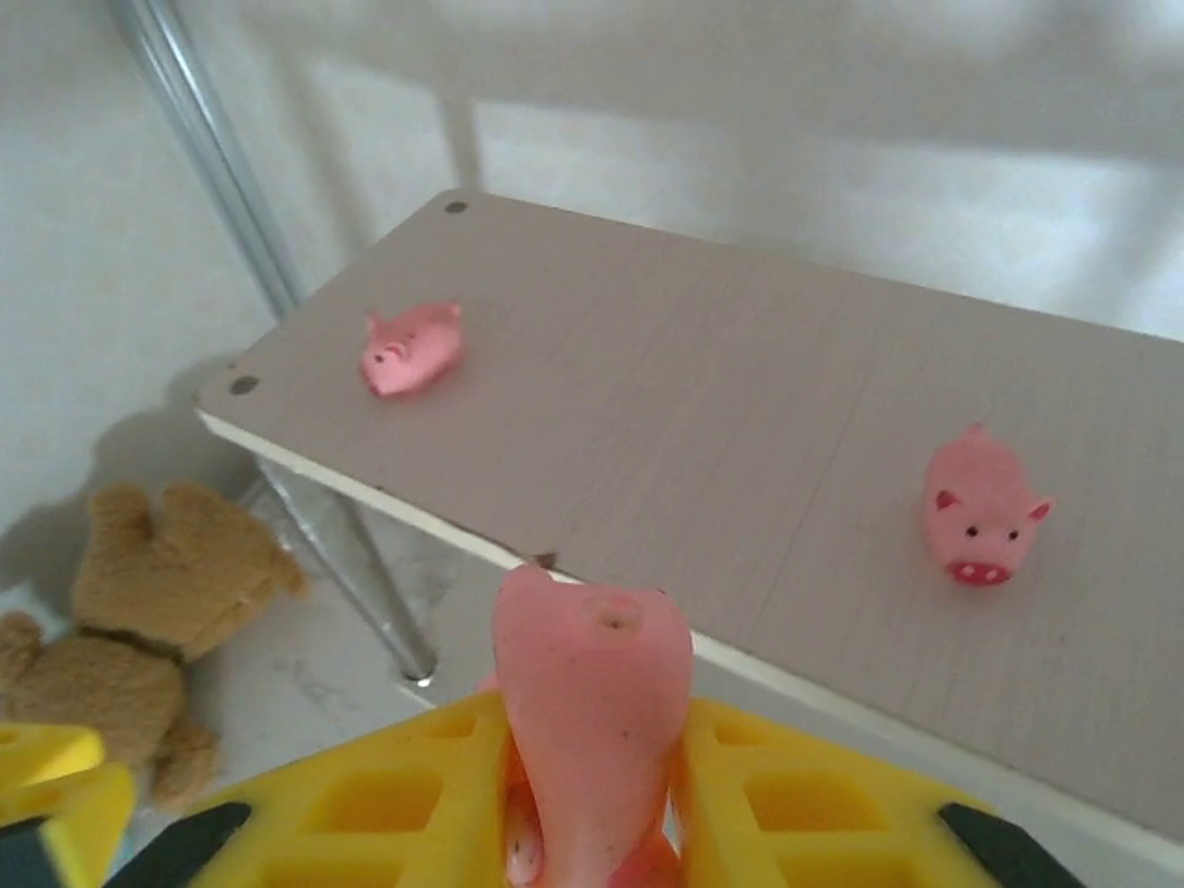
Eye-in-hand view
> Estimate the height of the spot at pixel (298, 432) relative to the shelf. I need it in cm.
about 0.0 centimetres
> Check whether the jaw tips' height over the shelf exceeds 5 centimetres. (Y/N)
Y
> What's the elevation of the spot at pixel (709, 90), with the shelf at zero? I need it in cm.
about 2.1 centimetres
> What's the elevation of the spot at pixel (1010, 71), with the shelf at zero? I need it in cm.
about 4.3 centimetres
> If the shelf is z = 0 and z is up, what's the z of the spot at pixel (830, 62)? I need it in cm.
about 4.2 centimetres
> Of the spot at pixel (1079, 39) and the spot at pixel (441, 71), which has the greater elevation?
the spot at pixel (1079, 39)
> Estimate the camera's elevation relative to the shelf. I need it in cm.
about 20.6 centimetres
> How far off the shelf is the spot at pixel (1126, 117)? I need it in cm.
about 2.5 centimetres
